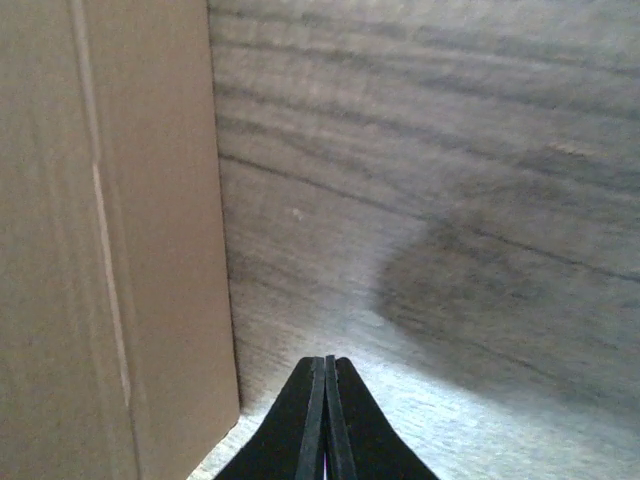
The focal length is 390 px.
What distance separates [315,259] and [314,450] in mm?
72

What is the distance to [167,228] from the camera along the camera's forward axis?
111mm

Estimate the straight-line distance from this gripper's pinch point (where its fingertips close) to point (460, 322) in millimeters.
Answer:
44

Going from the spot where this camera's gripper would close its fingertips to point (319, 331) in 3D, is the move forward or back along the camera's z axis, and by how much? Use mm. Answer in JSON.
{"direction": "forward", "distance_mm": 35}

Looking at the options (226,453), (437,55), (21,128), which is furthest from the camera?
(226,453)

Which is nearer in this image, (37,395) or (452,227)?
(37,395)

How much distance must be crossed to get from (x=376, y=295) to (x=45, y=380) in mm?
86

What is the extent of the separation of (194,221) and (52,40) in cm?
5.8

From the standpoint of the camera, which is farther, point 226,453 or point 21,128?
point 226,453

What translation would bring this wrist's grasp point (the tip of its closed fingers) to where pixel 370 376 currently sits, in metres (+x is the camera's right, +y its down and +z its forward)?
(0.015, 0.009, 0.030)

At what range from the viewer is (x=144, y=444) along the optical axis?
0.342 feet

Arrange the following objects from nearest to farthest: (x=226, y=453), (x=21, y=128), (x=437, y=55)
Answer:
(x=21, y=128) → (x=437, y=55) → (x=226, y=453)

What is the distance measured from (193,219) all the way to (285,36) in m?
0.064

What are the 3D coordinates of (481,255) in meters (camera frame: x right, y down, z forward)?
(0.045, 0.004, 0.106)

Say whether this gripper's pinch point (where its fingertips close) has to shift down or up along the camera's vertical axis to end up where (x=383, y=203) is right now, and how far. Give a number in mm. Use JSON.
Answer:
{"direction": "up", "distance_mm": 45}

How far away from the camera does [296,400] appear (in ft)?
0.230

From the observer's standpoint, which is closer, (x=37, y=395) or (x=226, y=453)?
(x=37, y=395)

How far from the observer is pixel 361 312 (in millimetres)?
123

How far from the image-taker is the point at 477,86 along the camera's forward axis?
0.330 ft

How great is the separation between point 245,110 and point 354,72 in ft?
0.128

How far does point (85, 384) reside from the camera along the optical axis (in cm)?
8.8

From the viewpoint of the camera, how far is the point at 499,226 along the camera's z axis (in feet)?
0.339

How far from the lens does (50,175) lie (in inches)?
3.15

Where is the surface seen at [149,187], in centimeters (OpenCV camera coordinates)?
(-4.5, -1.4, 10.5)

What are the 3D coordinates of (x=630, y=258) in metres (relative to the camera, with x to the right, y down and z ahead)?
(0.075, 0.004, 0.092)

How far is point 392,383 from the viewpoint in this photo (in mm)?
122

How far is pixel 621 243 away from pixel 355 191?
2.69 inches
